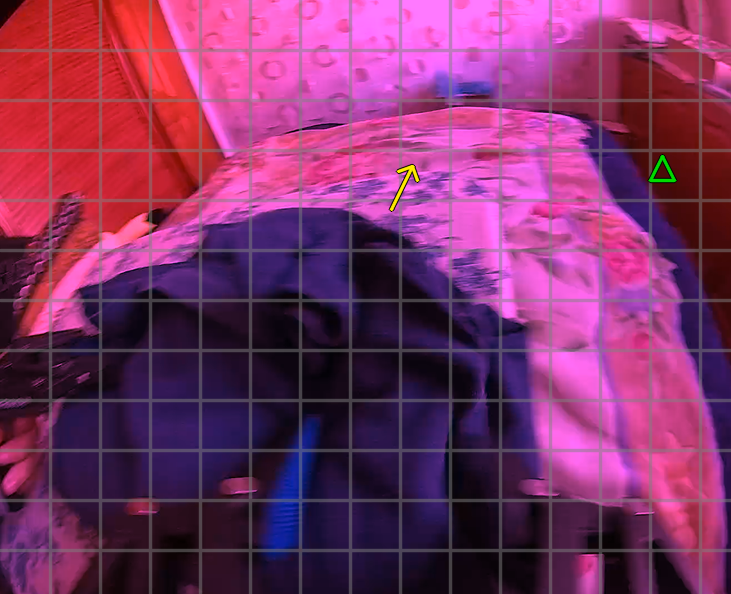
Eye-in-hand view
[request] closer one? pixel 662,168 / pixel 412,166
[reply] pixel 412,166
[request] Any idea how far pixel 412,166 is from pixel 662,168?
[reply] 114.8 cm
